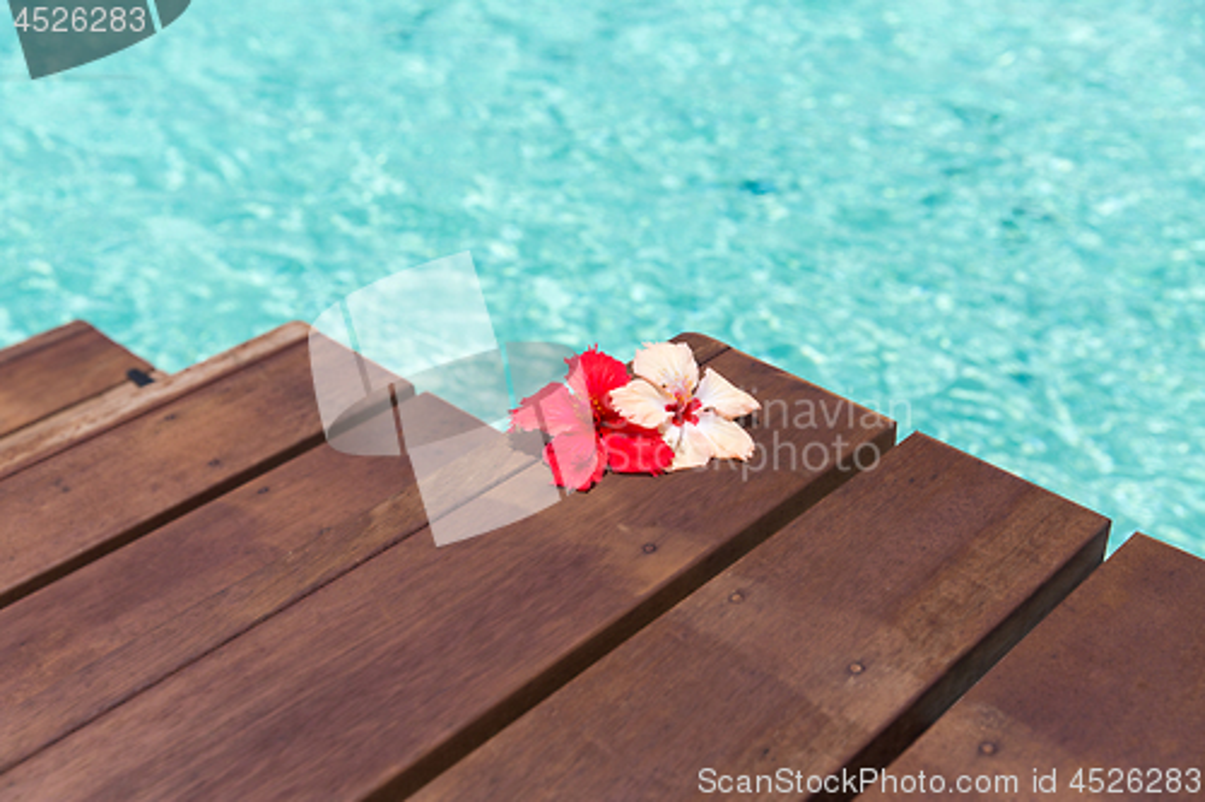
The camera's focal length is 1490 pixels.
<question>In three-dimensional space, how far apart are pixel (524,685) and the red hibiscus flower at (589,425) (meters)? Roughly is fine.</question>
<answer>Roughly 0.19 meters.</answer>
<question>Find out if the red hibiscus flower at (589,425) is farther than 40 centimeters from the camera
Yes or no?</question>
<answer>Yes.</answer>
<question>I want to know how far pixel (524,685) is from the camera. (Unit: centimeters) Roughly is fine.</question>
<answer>Roughly 74 centimeters.</answer>
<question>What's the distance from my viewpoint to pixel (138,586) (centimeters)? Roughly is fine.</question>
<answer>Roughly 84 centimeters.</answer>
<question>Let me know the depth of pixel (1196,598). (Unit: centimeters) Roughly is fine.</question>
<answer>Roughly 77 centimeters.</answer>
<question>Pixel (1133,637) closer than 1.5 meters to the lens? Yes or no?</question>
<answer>Yes.</answer>
